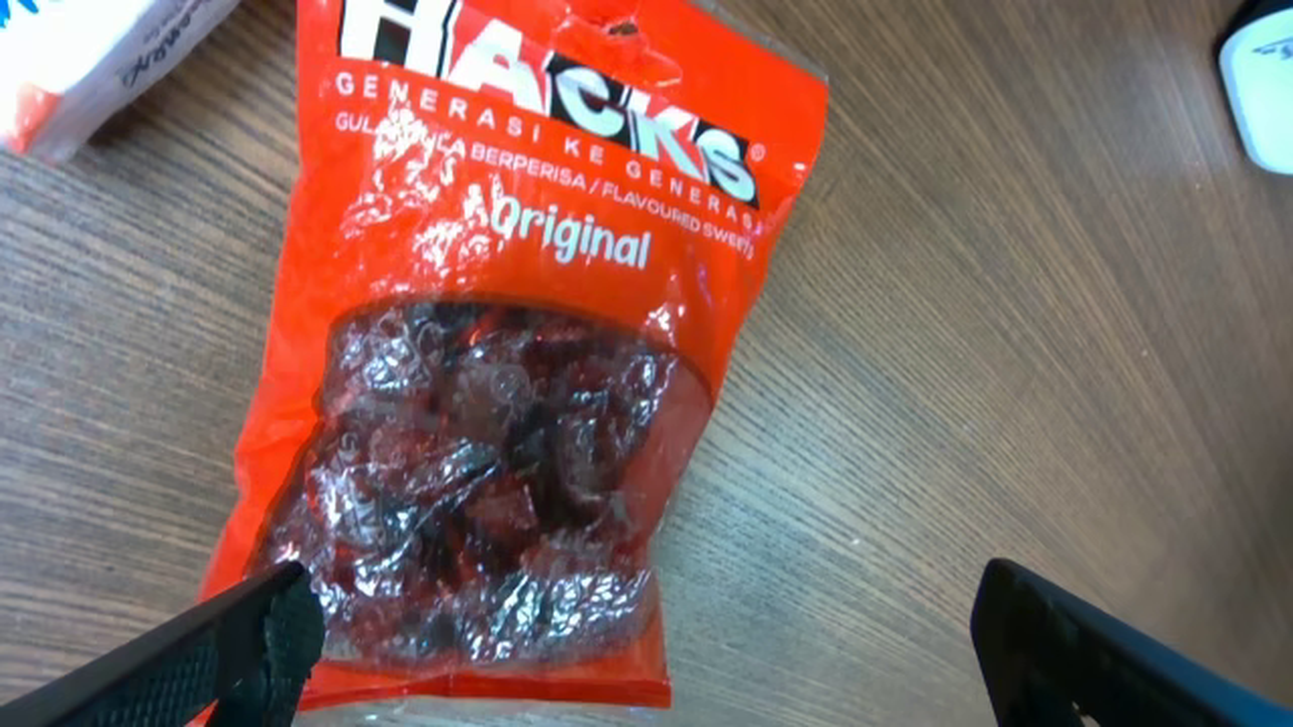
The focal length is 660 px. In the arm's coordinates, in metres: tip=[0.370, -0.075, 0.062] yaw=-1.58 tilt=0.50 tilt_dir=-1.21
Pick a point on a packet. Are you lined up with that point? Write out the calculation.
Packet: pixel (87, 49)
Going straight down, the gripper lands at: (557, 494)
Error right in the picture: about -0.061 m
Error up in the picture: about 0.074 m
Picture right, in the arm's axes = (cos(yaw), sin(yaw)) = (cos(-1.58), sin(-1.58)) = (-0.009, -1.000)
Picture up, in the arm's axes = (-sin(yaw), cos(yaw)) = (1.000, -0.009)
Move = error right * picture right + error up * picture up = -0.061 * (-0.009, -1.000) + 0.074 * (1.000, -0.009) = (0.075, 0.060) m
Target = tip + move = (0.370, -0.075) + (0.075, 0.060) = (0.445, -0.015) m
Length of the move = sqrt(0.075^2 + 0.060^2) = 0.096 m
Lined up (within 0.02 m)? 0.096 >= 0.02, so no
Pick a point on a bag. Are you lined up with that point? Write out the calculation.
Bag: pixel (558, 144)
Going straight down, the gripper lands at: (557, 494)
Error right in the picture: about 0.003 m
Error up in the picture: about 0.064 m
Picture right, in the arm's axes = (cos(yaw), sin(yaw)) = (cos(-1.58), sin(-1.58)) = (-0.009, -1.000)
Picture up, in the arm's axes = (-sin(yaw), cos(yaw)) = (1.000, -0.009)
Move = error right * picture right + error up * picture up = 0.003 * (-0.009, -1.000) + 0.064 * (1.000, -0.009) = (0.064, -0.004) m
Target = tip + move = (0.370, -0.075) + (0.064, -0.004) = (0.434, -0.079) m
Length of the move = sqrt(0.064^2 + (-0.004)^2) = 0.064 m
Lined up (within 0.02 m)? 0.064 >= 0.02, so no
